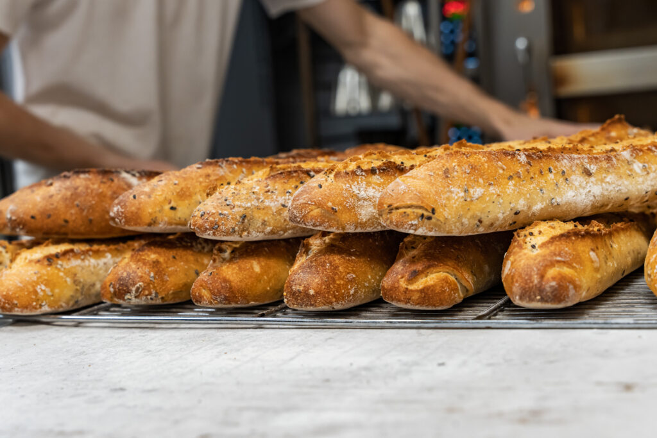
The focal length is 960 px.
[request] is the baguette at x=382, y=168 thinner than 27mm across
True or false?
[reply] False.
[request] Camera distance of the baguette at x=382, y=168? A rough figure will do.
[reply] ~856mm.
